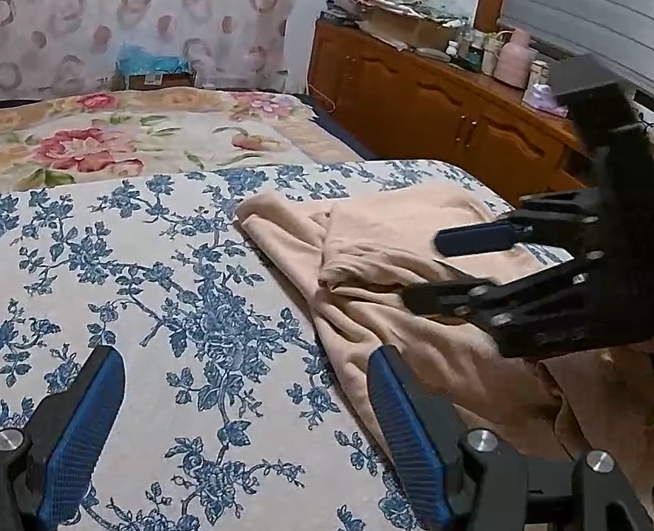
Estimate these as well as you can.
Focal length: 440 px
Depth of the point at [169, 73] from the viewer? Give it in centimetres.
Approx. 164.0 centimeters

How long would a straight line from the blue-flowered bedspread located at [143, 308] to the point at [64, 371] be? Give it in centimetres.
Approx. 6.2 centimeters

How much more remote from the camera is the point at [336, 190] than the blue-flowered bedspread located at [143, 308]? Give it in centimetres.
Approx. 16.8 centimeters

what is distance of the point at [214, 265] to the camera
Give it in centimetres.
Approx. 27.8 centimeters

